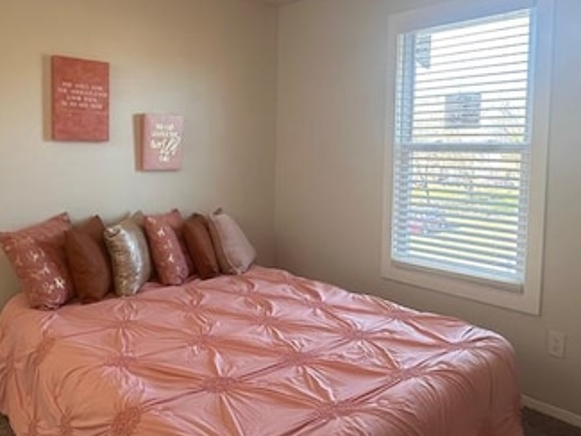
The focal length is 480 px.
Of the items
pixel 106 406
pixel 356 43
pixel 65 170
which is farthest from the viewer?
pixel 356 43

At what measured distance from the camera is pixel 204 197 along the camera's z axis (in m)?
3.46

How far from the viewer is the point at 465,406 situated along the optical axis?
174cm

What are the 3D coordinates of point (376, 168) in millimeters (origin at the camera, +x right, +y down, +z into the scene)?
(568, -345, 3241)

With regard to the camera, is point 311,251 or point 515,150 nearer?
point 515,150

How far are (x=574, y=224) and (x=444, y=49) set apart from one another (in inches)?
47.9

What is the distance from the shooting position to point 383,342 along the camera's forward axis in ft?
6.57

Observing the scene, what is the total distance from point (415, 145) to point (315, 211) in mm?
934

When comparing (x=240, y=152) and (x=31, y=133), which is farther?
(x=240, y=152)

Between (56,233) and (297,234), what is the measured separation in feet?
5.94

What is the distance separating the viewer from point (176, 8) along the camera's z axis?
3.09m

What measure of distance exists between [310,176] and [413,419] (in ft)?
7.59

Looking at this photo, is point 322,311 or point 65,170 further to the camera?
point 65,170

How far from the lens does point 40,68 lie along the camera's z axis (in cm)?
258

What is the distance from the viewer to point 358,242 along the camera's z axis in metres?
3.41

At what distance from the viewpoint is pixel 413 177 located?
3081 millimetres

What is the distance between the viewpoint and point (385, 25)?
3.09 meters

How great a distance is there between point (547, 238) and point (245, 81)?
2.27 metres

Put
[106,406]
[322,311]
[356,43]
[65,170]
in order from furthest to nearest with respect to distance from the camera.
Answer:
[356,43] → [65,170] → [322,311] → [106,406]

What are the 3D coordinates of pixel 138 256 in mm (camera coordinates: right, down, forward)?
(-815, 192, 2584)

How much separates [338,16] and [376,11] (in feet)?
1.04

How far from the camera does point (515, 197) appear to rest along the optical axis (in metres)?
2.68

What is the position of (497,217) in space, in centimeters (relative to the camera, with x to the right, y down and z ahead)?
(115, -2, 275)
